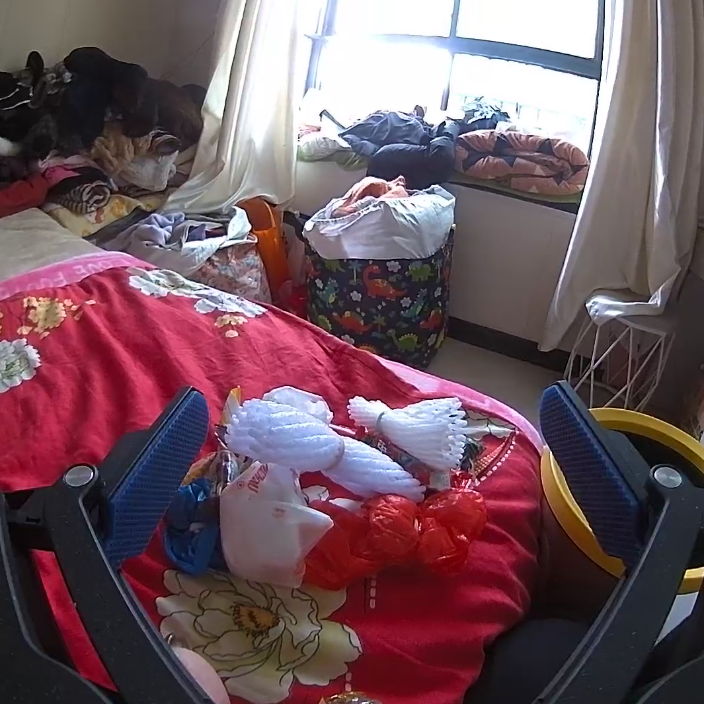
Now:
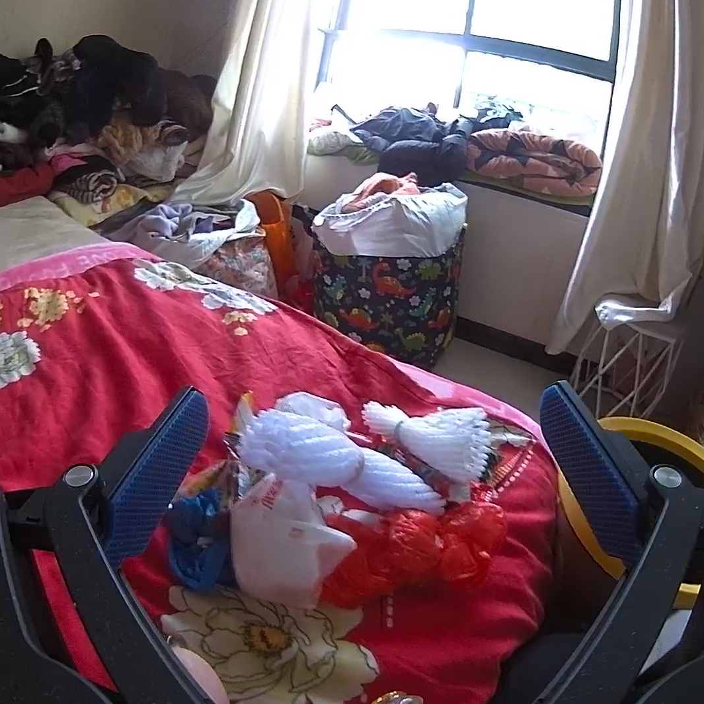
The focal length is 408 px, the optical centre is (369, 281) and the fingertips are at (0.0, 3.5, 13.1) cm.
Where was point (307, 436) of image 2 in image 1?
[287, 422]
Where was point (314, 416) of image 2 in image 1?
[297, 406]
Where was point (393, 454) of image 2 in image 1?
[376, 444]
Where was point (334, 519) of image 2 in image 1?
[318, 505]
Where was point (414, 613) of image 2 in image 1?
[396, 594]
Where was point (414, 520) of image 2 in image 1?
[394, 504]
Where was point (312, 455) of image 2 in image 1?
[292, 440]
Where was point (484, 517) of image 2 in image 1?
[463, 503]
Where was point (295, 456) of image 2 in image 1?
[276, 441]
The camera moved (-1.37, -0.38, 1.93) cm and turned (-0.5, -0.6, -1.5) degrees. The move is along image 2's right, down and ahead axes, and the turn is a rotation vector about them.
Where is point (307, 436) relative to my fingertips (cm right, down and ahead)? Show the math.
In image 1: (287, 422)
Lens distortion: small
With the camera's turn undone = (287, 422) rotated by (0.5, 0.6, 1.5) degrees = (288, 416)
Parallax in y = 416 - 436 = -20 px
Pixels from centre = 416 - 281 = 135 px
Depth = (focal length · move down - pixels from centre · move ahead) / parallax = (408 · (-0.38) - 135 · 1.93) / (-20) = (-155.04 - 260.55) / (-20) = -415.59 / (-20) = 20.8 cm
Right of the camera ≈ -3.4 cm
Down from the camera ≈ 8.4 cm
Offset = (right, down, depth) - fingertips = (-3.4, 8.4, 20.8) - (0.0, 3.5, 13.1) = (-3.4, 4.9, 7.7) cm
Between the fingers? no
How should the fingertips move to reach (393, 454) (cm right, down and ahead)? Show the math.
In image 1: (376, 444)
Lens distortion: too large to triangulate
Estimated depth ≈ 30.6 cm
Right of the camera ≈ 2.0 cm
Down from the camera ≈ 13.9 cm
Offset = (right, down, depth) - fingertips = (2.0, 13.9, 30.6) - (0.0, 3.5, 13.1) = (2.0, 10.4, 17.5) cm
Between the fingers? no
